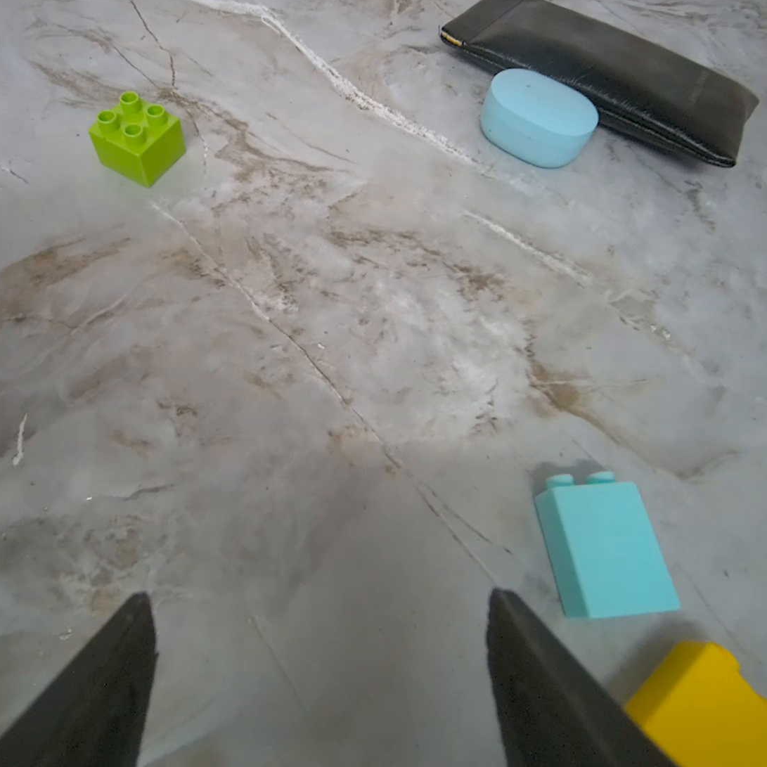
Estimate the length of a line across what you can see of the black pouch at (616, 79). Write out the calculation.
Physical size ~ 17.2 cm
Edges: (464, 13), (741, 133)
Apparent size = sqrt((741 - 464)**2 + (133 - 13)**2) = 302 px
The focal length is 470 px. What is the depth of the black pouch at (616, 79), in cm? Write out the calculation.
Depth = focal length * physical size / apparent size = 470 * 17.2 / 302 = 26.8 cm
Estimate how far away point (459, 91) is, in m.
0.292
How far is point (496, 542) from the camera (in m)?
0.172
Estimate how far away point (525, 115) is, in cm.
24.7
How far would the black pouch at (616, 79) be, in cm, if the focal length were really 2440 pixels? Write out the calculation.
Depth = focal length * physical size / apparent size = 2440 * 17.2 / 302 = 139.0 cm
